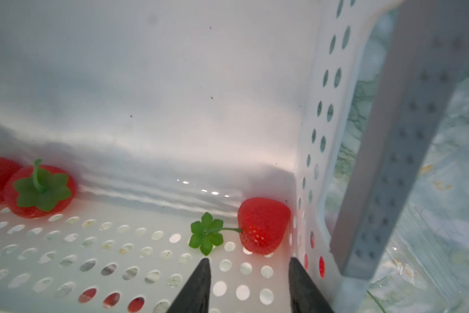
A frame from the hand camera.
- Quick one: is the corner strawberry at <265, 224> leftward of the tool tip? Answer in JSON.
- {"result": false}
- How much reach is still needed along the approach axis to get level with the corner strawberry at <265, 224>? Give it in cm. Answer in JSON.
- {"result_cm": 4.1}
